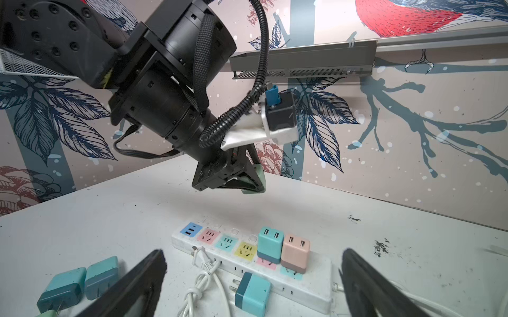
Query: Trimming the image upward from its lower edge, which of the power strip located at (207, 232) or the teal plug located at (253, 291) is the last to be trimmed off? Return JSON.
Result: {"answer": "the power strip"}
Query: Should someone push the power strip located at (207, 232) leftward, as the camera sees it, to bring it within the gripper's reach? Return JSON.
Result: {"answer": "no"}
